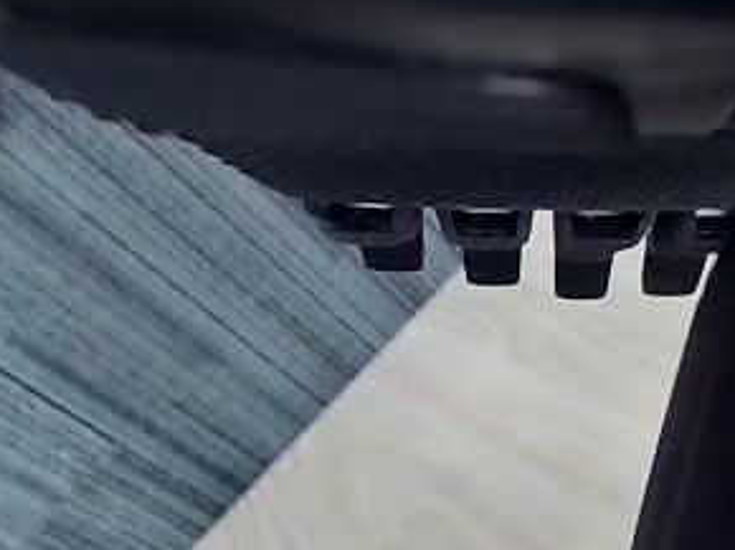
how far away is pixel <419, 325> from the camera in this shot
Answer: 66.7 cm
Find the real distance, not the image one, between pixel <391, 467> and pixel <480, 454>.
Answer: 9.2 cm
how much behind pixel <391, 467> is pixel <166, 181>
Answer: 9.6 cm
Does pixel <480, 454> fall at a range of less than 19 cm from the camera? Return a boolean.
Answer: False
